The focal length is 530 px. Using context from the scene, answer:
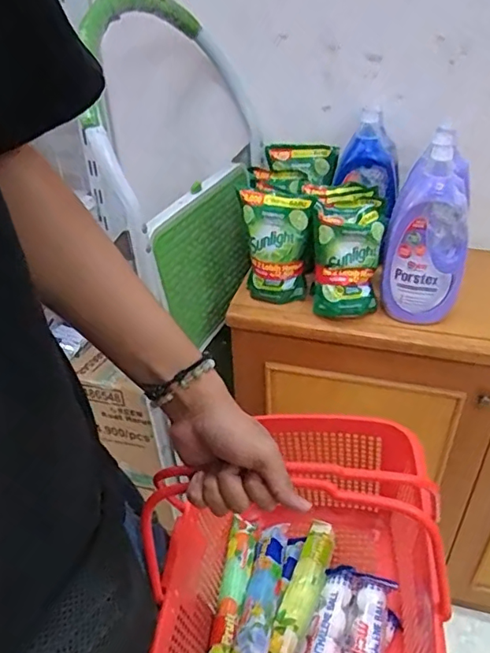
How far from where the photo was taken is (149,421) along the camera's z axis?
1079 millimetres

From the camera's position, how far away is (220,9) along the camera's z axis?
1130 millimetres

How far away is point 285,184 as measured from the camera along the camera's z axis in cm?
97.5

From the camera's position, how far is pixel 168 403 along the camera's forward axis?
0.473 meters

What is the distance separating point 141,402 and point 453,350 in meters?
0.588

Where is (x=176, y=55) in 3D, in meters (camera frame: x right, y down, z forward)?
(-0.133, -0.533, 1.110)

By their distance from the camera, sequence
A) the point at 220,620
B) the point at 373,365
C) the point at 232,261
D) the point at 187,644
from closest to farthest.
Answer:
the point at 187,644 → the point at 220,620 → the point at 373,365 → the point at 232,261

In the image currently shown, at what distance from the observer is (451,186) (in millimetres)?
786

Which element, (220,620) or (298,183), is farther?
(298,183)

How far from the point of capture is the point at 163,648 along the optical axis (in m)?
0.533

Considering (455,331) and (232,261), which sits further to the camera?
(232,261)

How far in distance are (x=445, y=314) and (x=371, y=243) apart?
18.6 cm

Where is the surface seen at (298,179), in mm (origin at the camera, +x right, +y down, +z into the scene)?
(95, -258, 961)

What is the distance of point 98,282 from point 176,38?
0.812 meters

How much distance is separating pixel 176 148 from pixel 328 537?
3.028ft

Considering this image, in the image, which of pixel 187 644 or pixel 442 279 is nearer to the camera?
pixel 187 644

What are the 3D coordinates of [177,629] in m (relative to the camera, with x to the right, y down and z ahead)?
(-0.073, 0.329, 0.561)

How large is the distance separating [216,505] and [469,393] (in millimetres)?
602

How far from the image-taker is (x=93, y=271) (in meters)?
0.452

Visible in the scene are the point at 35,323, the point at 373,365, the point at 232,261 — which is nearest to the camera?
the point at 35,323

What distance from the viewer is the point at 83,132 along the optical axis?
0.743 metres

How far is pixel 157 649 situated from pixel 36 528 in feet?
0.935

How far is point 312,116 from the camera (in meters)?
1.115
